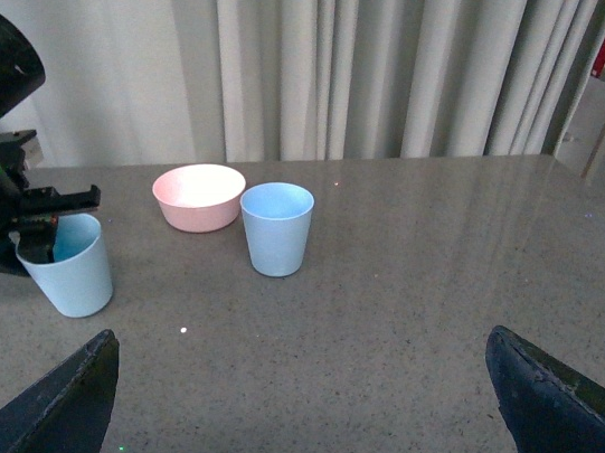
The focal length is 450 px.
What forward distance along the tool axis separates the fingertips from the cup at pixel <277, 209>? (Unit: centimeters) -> Close to 37.8 cm.
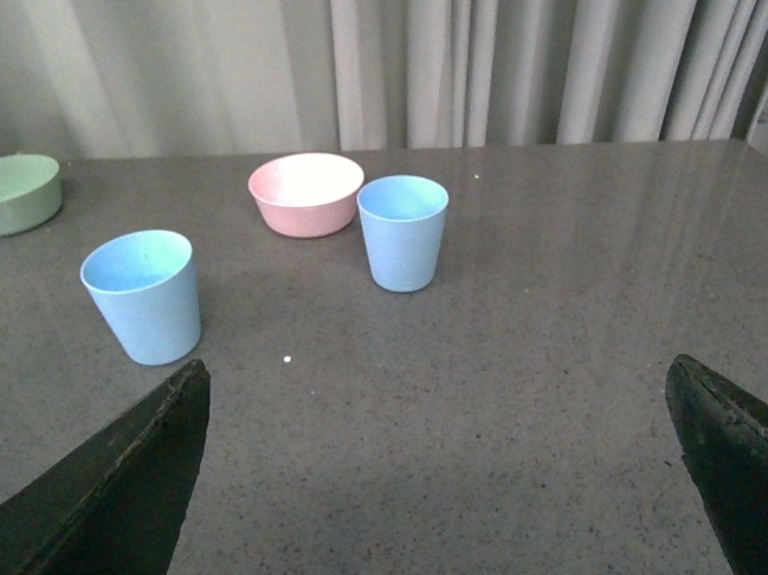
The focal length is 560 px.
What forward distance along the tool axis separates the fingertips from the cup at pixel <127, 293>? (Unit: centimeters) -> Close to 22.8 cm.
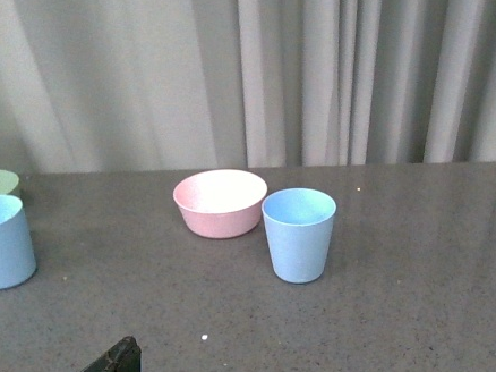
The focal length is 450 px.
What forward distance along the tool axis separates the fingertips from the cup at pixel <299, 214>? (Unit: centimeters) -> Close to 37.9 cm.
